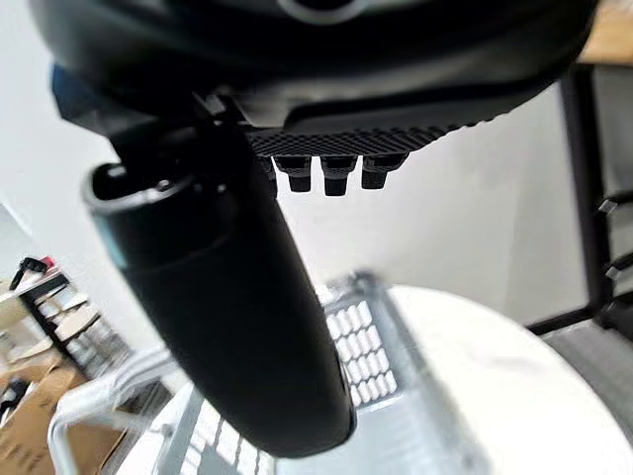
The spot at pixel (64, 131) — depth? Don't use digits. sixty-three centimetres
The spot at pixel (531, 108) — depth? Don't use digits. sixty-three centimetres
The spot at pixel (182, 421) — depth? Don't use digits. thirty-two centimetres
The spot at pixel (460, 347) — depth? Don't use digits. forty-eight centimetres
